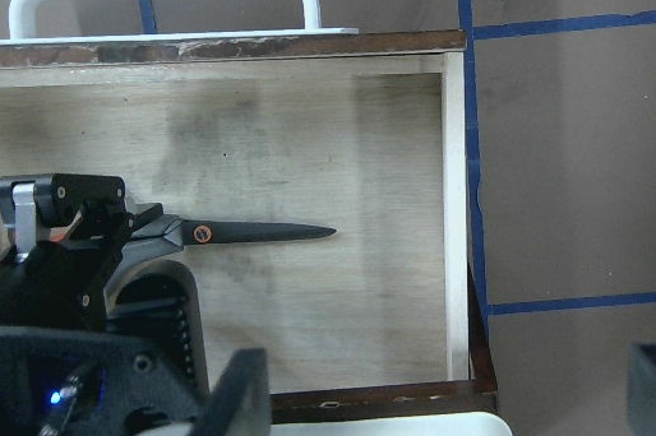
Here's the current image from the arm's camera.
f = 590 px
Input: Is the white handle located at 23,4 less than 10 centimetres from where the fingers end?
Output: No
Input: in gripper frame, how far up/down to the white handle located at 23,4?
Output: 11.8 centimetres up
